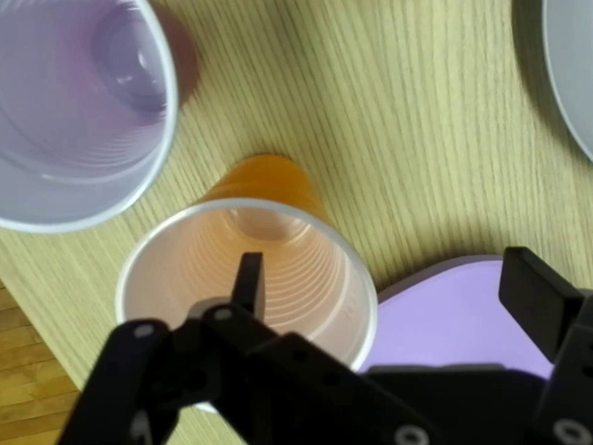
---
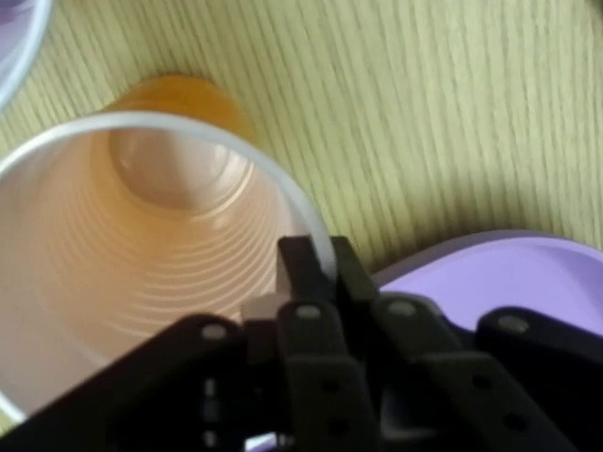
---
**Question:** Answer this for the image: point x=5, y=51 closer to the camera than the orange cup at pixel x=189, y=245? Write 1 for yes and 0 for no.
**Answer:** 1

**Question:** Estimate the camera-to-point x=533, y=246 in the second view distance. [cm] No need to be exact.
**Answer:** 28

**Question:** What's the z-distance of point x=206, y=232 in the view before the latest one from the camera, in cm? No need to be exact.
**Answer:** 24

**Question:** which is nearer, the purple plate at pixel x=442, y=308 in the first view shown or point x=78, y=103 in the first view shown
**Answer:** point x=78, y=103 in the first view shown

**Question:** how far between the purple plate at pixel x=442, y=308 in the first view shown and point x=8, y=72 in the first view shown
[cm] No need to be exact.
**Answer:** 26

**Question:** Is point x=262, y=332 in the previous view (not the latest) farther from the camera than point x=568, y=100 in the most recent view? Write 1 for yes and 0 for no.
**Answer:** 0

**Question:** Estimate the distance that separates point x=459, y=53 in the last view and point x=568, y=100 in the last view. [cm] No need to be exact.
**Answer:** 5

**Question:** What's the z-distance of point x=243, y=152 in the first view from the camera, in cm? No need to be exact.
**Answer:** 26

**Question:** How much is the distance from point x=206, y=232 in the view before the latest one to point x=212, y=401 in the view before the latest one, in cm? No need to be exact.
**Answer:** 14

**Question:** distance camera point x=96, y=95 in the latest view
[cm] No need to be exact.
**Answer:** 25

